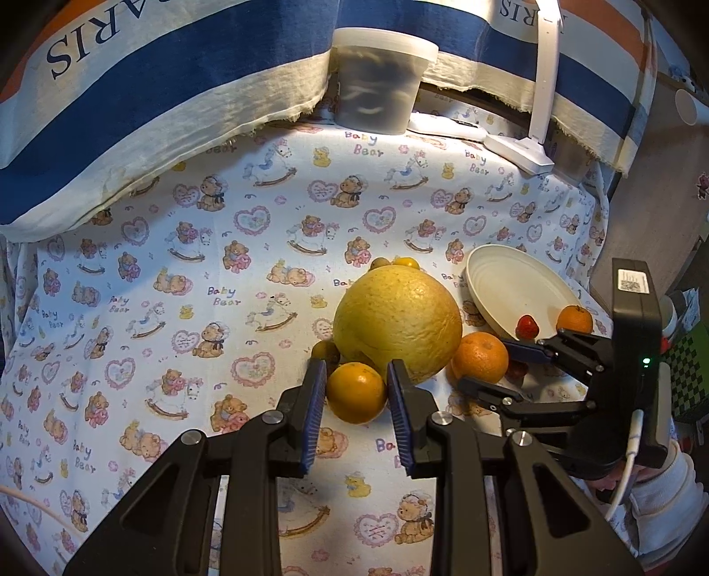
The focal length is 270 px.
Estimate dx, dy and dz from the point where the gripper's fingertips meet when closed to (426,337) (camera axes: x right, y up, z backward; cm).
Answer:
(4.3, 1.1, -2.4)

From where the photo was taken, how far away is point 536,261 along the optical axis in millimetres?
338

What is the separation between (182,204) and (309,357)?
0.614ft

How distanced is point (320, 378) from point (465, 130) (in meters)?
0.335

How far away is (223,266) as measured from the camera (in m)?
0.262

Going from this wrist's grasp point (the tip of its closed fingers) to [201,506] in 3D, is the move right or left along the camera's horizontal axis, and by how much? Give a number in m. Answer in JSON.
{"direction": "left", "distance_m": 0.039}

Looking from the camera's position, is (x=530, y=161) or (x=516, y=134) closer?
(x=530, y=161)

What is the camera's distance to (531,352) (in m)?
0.191

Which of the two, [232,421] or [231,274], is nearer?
[232,421]

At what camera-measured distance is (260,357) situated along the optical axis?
20.9 cm

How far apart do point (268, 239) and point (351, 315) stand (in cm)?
14.6

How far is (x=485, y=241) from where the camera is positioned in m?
0.340

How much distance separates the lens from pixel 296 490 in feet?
0.462

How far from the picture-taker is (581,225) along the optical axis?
13.55 inches

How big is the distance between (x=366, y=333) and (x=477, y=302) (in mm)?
155

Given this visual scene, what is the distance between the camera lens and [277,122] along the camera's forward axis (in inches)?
7.86

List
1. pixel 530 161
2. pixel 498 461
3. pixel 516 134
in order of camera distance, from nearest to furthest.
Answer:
pixel 498 461, pixel 530 161, pixel 516 134

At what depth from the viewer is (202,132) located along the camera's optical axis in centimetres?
14.6

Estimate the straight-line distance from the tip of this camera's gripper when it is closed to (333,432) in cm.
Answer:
7.6

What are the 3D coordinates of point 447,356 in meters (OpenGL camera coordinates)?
(0.061, -0.039, -0.167)

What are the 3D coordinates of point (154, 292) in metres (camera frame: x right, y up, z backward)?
(-0.212, 0.004, -0.234)

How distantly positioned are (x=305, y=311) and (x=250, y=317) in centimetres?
5.2

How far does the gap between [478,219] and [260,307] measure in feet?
0.910

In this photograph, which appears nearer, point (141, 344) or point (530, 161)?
point (141, 344)

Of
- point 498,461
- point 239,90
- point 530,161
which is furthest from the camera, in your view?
point 530,161

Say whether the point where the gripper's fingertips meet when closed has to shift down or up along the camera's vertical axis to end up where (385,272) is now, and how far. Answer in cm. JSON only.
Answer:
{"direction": "up", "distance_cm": 5.0}

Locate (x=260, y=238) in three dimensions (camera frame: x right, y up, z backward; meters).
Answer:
(-0.094, 0.059, -0.263)
